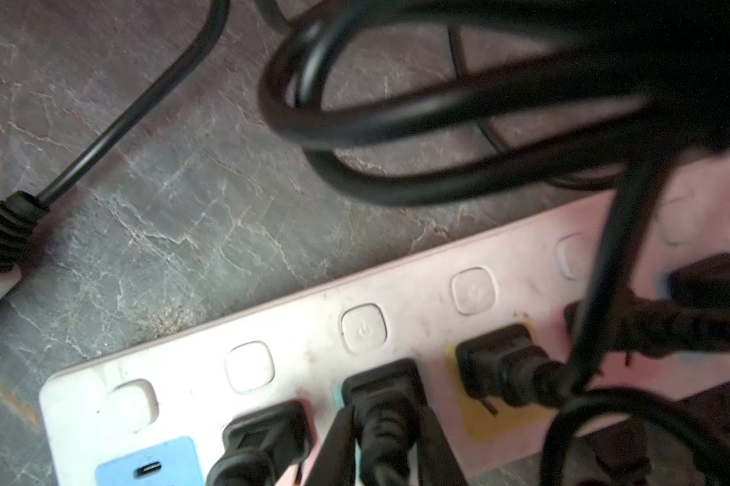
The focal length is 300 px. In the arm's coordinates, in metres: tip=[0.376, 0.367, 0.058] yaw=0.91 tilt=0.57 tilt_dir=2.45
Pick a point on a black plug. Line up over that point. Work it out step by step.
Black plug: at (384, 389)
Going straight down, the gripper lands at: (388, 428)
Offset right in the image ≈ -0.001 m
Offset up in the image ≈ 0.011 m
Image right, in the arm's axes = (cos(yaw), sin(yaw)) = (cos(0.91), sin(0.91)) = (0.614, 0.790)
Image up, in the arm's axes = (-sin(yaw), cos(yaw)) = (-0.790, 0.614)
Move = offset right × image right + offset up × image up = -0.001 × (0.614, 0.790) + 0.011 × (-0.790, 0.614) = (-0.009, 0.006) m
New position = tip + move = (0.376, 0.367) + (-0.009, 0.006) = (0.367, 0.373) m
Distance to move = √((-0.009)² + 0.006²) = 0.011 m
Lined up to begin with (within 0.02 m)? 0.011 < 0.02, so yes
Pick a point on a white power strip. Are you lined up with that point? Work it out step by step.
White power strip: at (381, 320)
Going straight down, the gripper lands at: (388, 428)
Offset right in the image ≈ -0.002 m
Offset up in the image ≈ 0.030 m
Image right, in the arm's axes = (cos(yaw), sin(yaw)) = (cos(0.91), sin(0.91)) = (0.614, 0.790)
Image up, in the arm's axes = (-sin(yaw), cos(yaw)) = (-0.790, 0.614)
Move = offset right × image right + offset up × image up = -0.002 × (0.614, 0.790) + 0.030 × (-0.790, 0.614) = (-0.025, 0.017) m
New position = tip + move = (0.376, 0.367) + (-0.025, 0.017) = (0.351, 0.384) m
Distance to move = √((-0.025)² + 0.017²) = 0.030 m
Lined up (within 0.02 m)? 0.030 ≥ 0.02, so no
